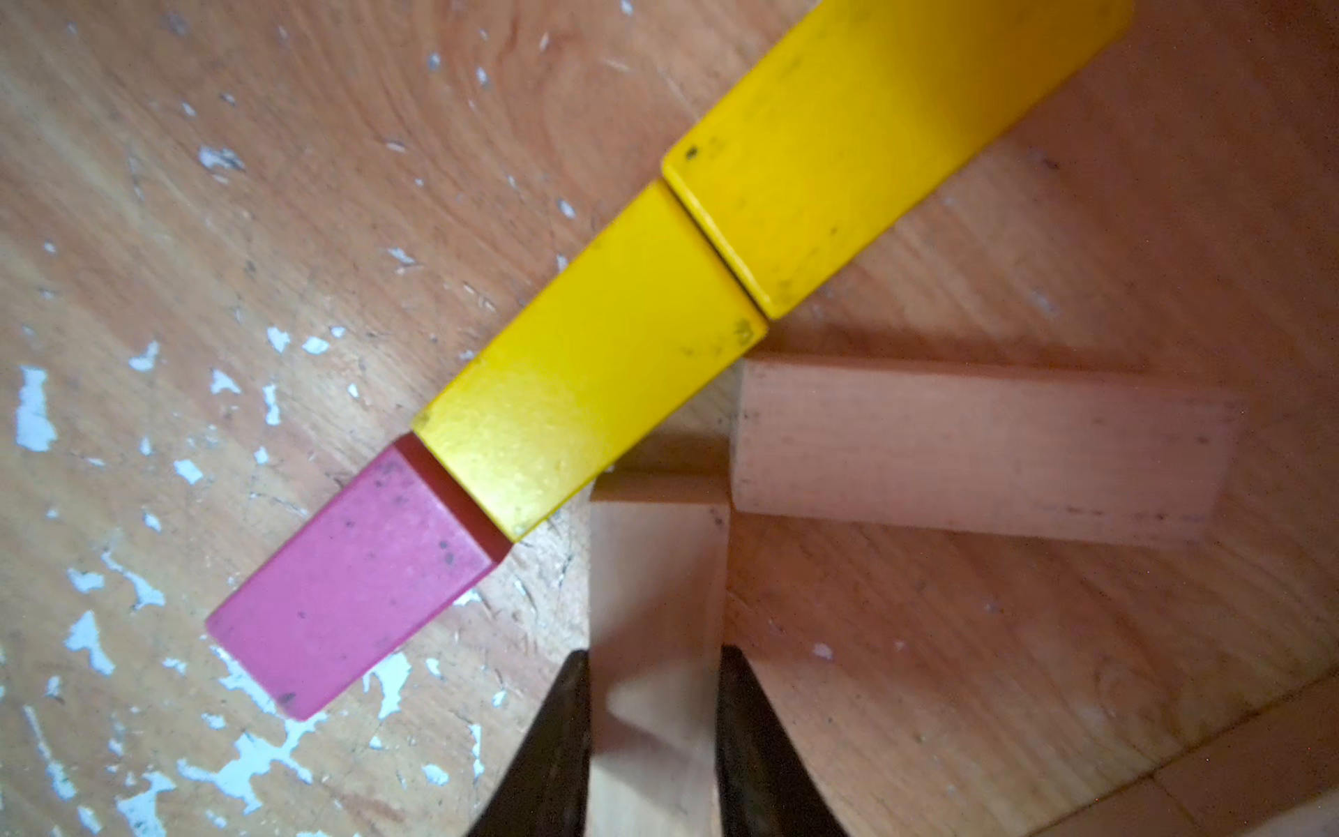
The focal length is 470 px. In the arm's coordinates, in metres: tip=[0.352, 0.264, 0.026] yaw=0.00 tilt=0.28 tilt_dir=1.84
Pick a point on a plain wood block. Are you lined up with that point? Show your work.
Plain wood block: at (657, 573)
Where the gripper would land: (659, 676)
Gap right in the image ≈ 0.000 m
Gap up in the image ≈ 0.025 m
Image right, in the arm's axes = (cos(yaw), sin(yaw)) = (cos(0.00), sin(0.00)) = (1.000, 0.000)
Image up, in the arm's axes = (-sin(yaw), cos(yaw)) = (0.000, 1.000)
Move = gap right · image right + gap up · image up = 0.000 · (1.000, 0.000) + 0.025 · (0.000, 1.000) = (0.000, 0.025) m
Target = tip + move = (0.352, 0.264) + (0.000, 0.025) = (0.352, 0.289) m
Length of the move = √(0.000² + 0.025²) = 0.025 m
Lined up (within 0.02 m)? 0.025 ≥ 0.02, so no
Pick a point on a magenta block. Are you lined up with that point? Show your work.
Magenta block: at (346, 587)
Where the gripper would land: (659, 676)
Gap right in the image ≈ -0.060 m
Gap up in the image ≈ 0.019 m
Image right, in the arm's axes = (cos(yaw), sin(yaw)) = (cos(0.00), sin(0.00)) = (1.000, 0.000)
Image up, in the arm's axes = (-sin(yaw), cos(yaw)) = (0.000, 1.000)
Move = gap right · image right + gap up · image up = -0.060 · (1.000, 0.000) + 0.019 · (0.000, 1.000) = (-0.060, 0.019) m
Target = tip + move = (0.352, 0.264) + (-0.060, 0.019) = (0.292, 0.283) m
Length of the move = √((-0.060)² + 0.019²) = 0.063 m
Lined up (within 0.02 m)? 0.063 ≥ 0.02, so no
